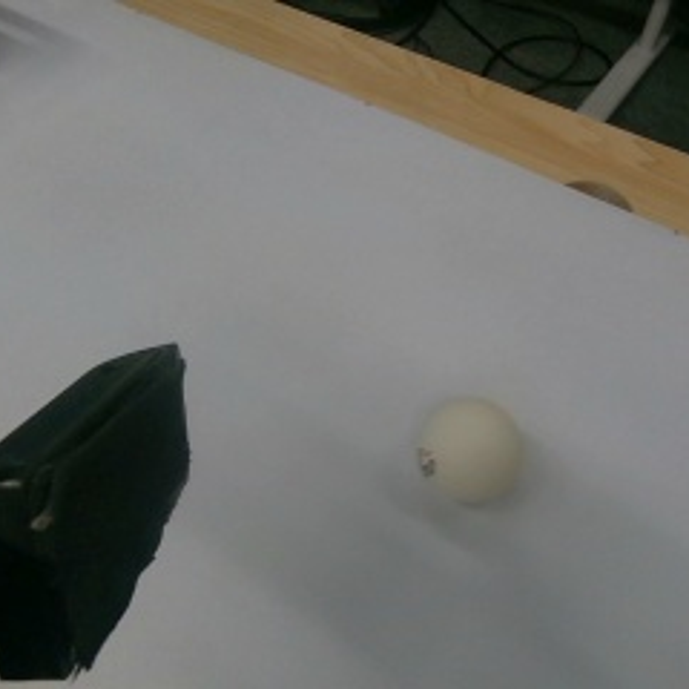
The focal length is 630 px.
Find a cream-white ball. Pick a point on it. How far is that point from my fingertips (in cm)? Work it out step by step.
Where the fingertips would meet: pixel (435, 380), depth ≈ 11.2 cm
Cream-white ball: pixel (469, 449), depth ≈ 22.8 cm
Ahead = object depth − fingertip depth = 22.8 − 11.2 = 11.6 cm
Right of the fingertips ≈ 2.1 cm
Down from the fingertips ≈ 3.2 cm
Distance = √(ahead² + right² + down²) = √(11.6² + 2.1² + 3.2²) = 12.2 cm
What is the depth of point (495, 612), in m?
0.23
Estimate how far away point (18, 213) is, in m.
0.33
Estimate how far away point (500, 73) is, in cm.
154.7
